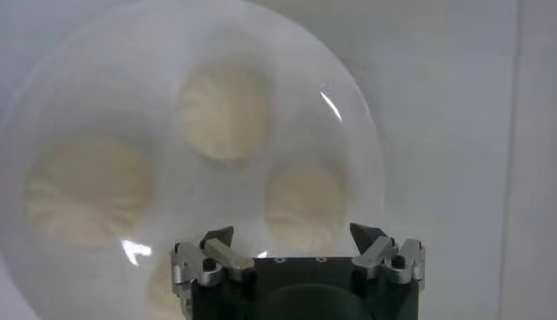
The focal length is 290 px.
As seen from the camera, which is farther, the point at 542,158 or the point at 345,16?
the point at 542,158

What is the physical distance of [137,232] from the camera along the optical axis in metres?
0.236

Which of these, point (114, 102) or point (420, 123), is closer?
point (114, 102)

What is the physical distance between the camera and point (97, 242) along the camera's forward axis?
228mm

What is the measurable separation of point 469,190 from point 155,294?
346mm

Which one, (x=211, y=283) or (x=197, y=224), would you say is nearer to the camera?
(x=211, y=283)

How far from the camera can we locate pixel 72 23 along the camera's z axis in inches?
8.96

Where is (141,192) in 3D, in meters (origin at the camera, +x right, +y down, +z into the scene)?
(-0.116, 0.023, 0.237)

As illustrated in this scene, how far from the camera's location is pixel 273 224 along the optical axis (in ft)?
0.874

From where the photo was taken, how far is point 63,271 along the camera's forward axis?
22.0cm

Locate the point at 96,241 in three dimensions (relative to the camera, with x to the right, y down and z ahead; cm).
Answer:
(-14.8, 6.1, 22.7)

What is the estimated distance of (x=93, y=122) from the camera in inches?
8.86

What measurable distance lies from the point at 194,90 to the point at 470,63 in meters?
0.310

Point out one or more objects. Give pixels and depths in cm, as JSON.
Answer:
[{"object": "plate", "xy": [349, 113], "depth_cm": 27.6}, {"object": "baozi", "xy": [305, 204], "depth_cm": 27.3}]

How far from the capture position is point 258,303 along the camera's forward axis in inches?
5.19

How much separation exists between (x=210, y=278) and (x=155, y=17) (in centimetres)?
20.4

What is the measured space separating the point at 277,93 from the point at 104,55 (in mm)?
142

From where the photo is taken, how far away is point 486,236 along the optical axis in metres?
0.335
